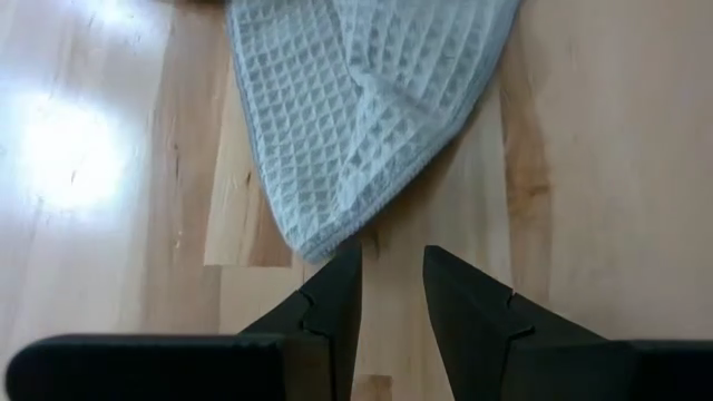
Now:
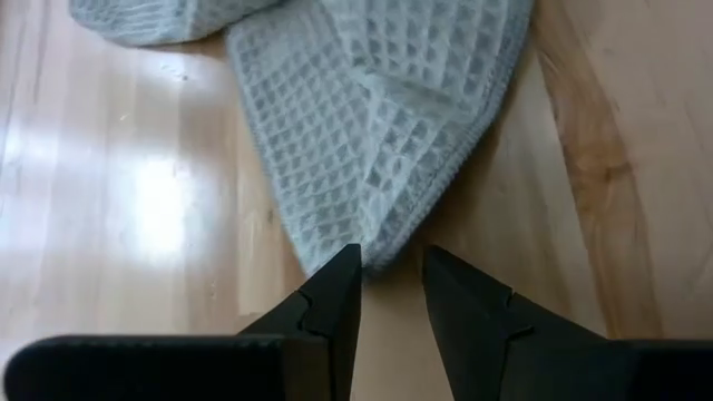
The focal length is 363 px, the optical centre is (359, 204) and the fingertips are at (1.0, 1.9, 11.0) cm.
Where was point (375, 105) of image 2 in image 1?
[367, 99]
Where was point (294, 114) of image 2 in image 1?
[287, 92]
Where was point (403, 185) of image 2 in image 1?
[381, 167]
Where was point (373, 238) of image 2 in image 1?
[348, 208]
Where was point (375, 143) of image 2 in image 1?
[362, 130]
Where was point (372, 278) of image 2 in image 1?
[340, 240]
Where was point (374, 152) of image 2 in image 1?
[360, 137]
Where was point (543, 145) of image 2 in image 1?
[491, 159]
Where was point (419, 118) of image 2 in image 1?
[402, 117]
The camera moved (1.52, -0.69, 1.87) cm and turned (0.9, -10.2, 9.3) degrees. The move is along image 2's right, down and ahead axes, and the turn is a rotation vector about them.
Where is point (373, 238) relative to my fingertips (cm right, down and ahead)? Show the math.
Same point in image 1: (348, 208)
Lens distortion: small
Corrected for the turn = (348, 208) rotated by (-0.9, 10.2, -9.3) degrees = (414, 210)
Shift in x = 414 − 373 = 41 px
Pixels from centre = 414 − 359 = 55 px
Depth = (focal length × move right − pixels from centre × move ahead) ÷ shift = (363 × 1.52 − 55 × 1.87) ÷ 41 = (551.76 − 102.85) ÷ 41 = 448.91 ÷ 41 = 10.9 cm
Right of the camera = (x − centre x) × depth ÷ focal length = (373 − 359) × 10.9 ÷ 363 = 0.4 cm
Down from the camera = (y − centre y) × depth ÷ focal length = (238 − 204) × 10.9 ÷ 363 = 1.0 cm
Offset = (right, down, depth) − fingertips = (0.4, 1.0, 10.9) − (1.0, 1.9, 11.0) = (-0.6, -0.9, -0.1) cm
Between the fingers? yes
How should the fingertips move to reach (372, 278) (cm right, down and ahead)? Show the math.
Same point in image 1: (340, 240)
Lens distortion: small
Corrected for the turn = (340, 240) rotated by (-0.9, 10.2, -9.3) degrees = (411, 243)
Shift in x = 411 − 372 = 39 px
Pixels from centre = 411 − 359 = 52 px
Depth = (focal length × move right − pixels from centre × move ahead) ÷ shift = (363 × 1.52 − 52 × 1.87) ÷ 39 = (551.76 − 97.24) ÷ 39 = 454.52 ÷ 39 = 11.7 cm
Right of the camera = (x − centre x) × depth ÷ focal length = (372 − 359) × 11.7 ÷ 363 = 0.4 cm
Down from the camera = (y − centre y) × depth ÷ focal length = (278 − 204) × 11.7 ÷ 363 = 2.4 cm
Offset = (right, down, depth) − fingertips = (0.4, 2.4, 11.7) − (1.0, 1.9, 11.0) = (-0.6, 0.5, 0.7) cm
Between the fingers? maybe
